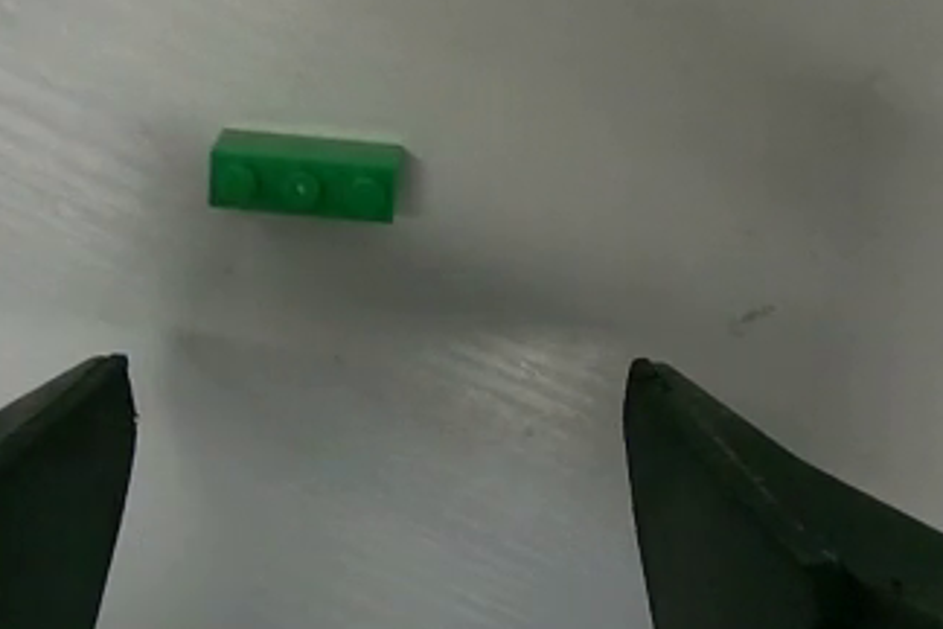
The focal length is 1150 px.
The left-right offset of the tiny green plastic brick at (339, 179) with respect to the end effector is 4 millimeters to the left.
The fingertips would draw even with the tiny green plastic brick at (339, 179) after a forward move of 17 millimeters.
